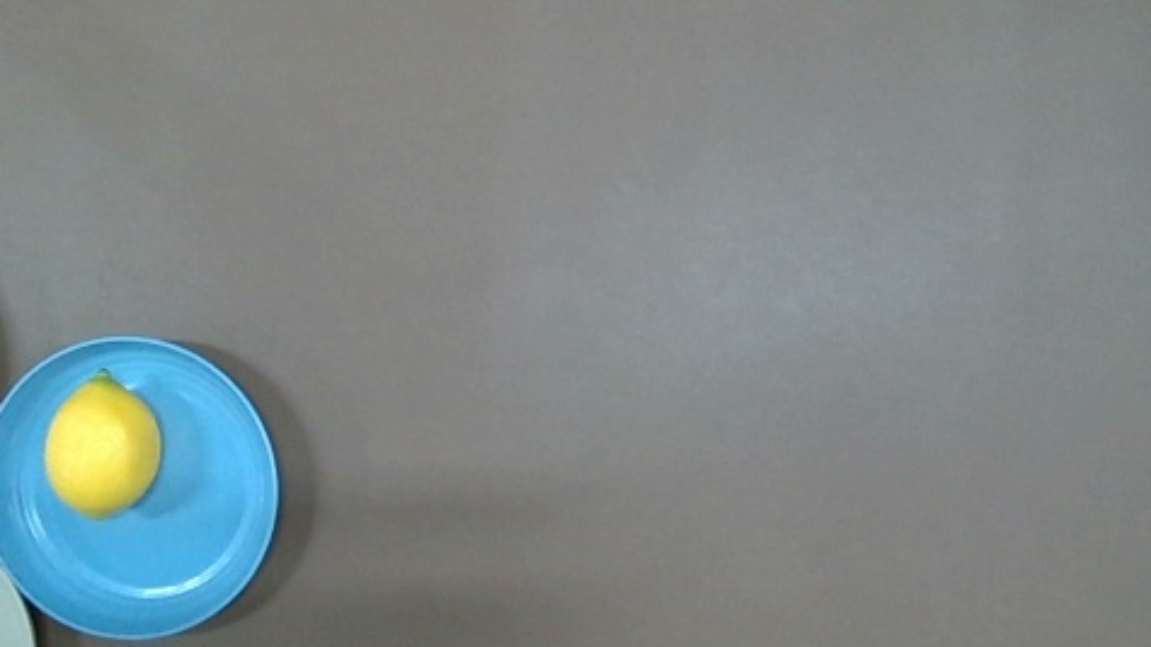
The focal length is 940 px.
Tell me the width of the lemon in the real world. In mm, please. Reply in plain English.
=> I'd estimate 73 mm.
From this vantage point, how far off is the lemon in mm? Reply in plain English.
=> It's about 572 mm away.
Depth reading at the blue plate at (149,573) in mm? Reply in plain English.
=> It's 624 mm away.
